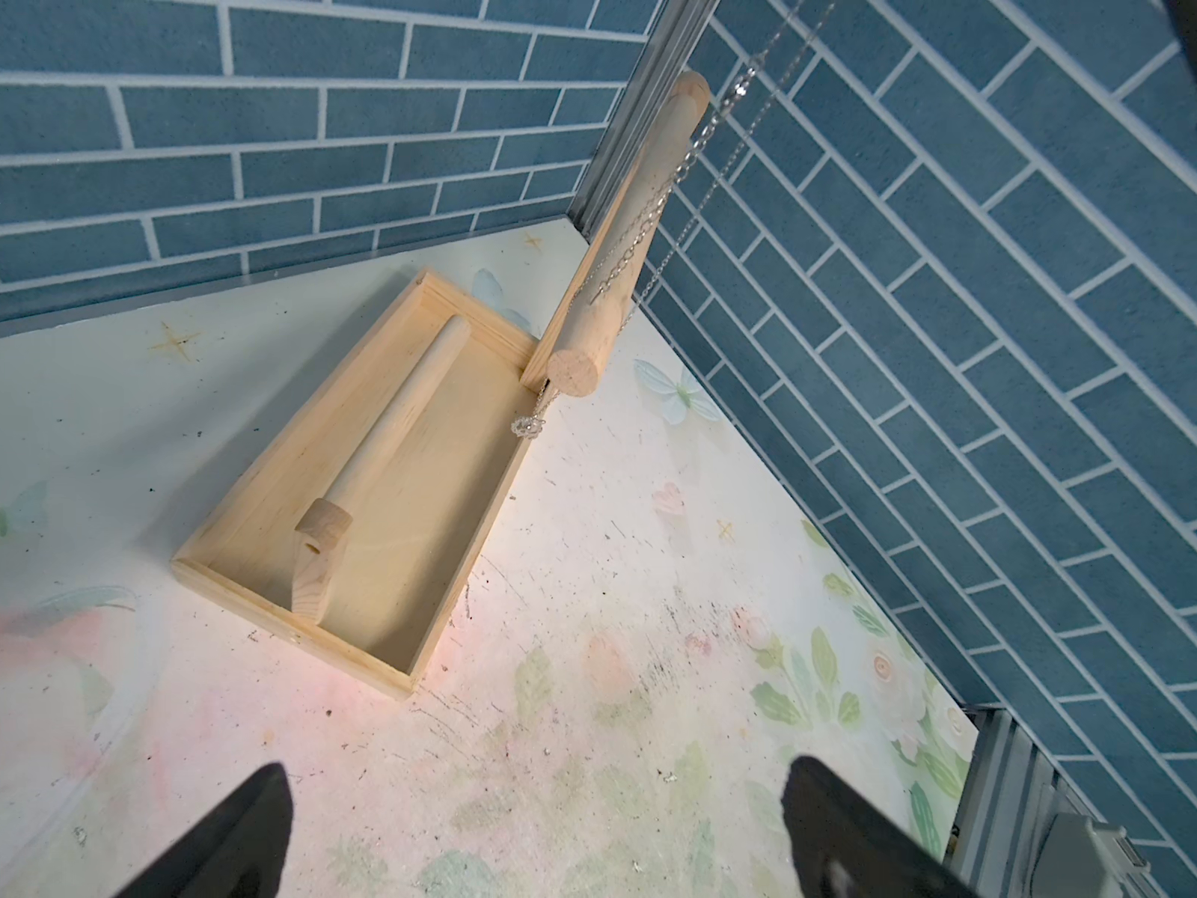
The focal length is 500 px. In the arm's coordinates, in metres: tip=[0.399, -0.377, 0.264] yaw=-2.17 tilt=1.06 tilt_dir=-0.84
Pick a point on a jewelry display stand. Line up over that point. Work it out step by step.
Jewelry display stand: at (295, 629)
Going straight down, the gripper lands at: (366, 794)
Offset right in the picture ≈ -0.057 m
Offset up in the picture ≈ 0.074 m
Picture right, in the arm's axes = (cos(yaw), sin(yaw)) = (cos(-2.17), sin(-2.17)) = (-0.564, -0.826)
Picture up, in the arm's axes = (-sin(yaw), cos(yaw)) = (0.826, -0.564)
Move = offset right * picture right + offset up * picture up = -0.057 * (-0.564, -0.826) + 0.074 * (0.826, -0.564) = (0.093, 0.005) m
New position = tip + move = (0.399, -0.377) + (0.093, 0.005) = (0.492, -0.372) m
Distance to move = sqrt(0.093^2 + 0.005^2) = 0.093 m
Lined up to begin with (within 0.02 m)? 0.093 >= 0.02, so no
